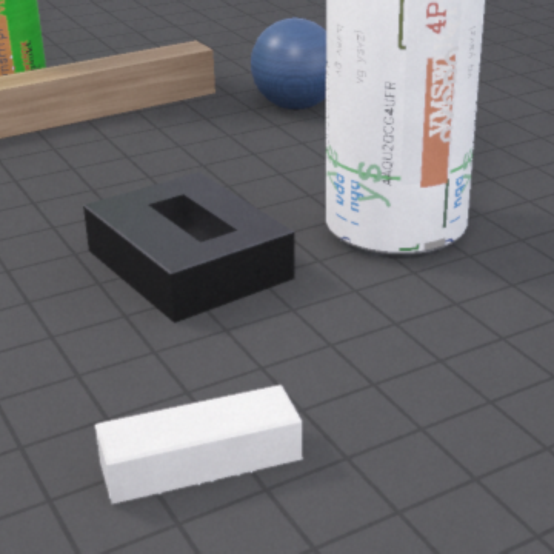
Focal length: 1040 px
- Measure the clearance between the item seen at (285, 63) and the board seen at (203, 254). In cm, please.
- 10.3 centimetres.
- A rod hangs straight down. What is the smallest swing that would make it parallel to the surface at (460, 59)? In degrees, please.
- 0 deg.
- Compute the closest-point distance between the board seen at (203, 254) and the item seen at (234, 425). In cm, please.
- 6.2 centimetres.
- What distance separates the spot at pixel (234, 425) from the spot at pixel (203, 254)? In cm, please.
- 8.5 centimetres.
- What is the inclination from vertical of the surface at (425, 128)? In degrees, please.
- 0 deg.
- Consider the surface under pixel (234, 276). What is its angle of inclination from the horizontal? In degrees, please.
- 90 deg.
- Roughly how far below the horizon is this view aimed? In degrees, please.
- 30 deg.
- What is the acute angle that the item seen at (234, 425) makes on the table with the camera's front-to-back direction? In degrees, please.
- 73 deg.
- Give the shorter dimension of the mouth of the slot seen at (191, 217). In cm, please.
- 1.5 centimetres.
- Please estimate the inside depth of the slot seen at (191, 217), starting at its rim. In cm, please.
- 1.0 centimetres.
